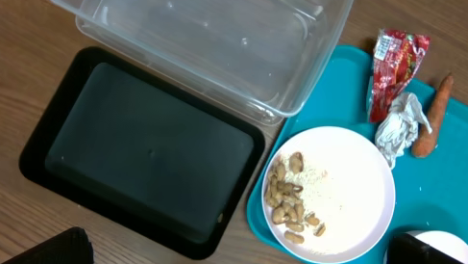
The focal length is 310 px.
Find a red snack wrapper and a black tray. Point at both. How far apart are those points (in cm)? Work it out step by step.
Red snack wrapper: at (400, 50), depth: about 42.6 cm
Black tray: at (135, 148), depth: about 42.9 cm
Difference in the image plane: about 38.7 cm
Depth difference = 42.9 - 42.6 = 0.3 cm
Straight-line distance = sqrt(difference in the image plane^2 + depth difference^2) = sqrt(38.7^2 + 0.3^2) = 38.7 cm
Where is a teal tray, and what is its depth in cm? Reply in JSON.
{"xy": [455, 186], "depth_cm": 46.0}
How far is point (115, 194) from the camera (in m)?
0.424
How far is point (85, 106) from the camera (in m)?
0.427
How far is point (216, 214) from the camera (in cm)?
43.2
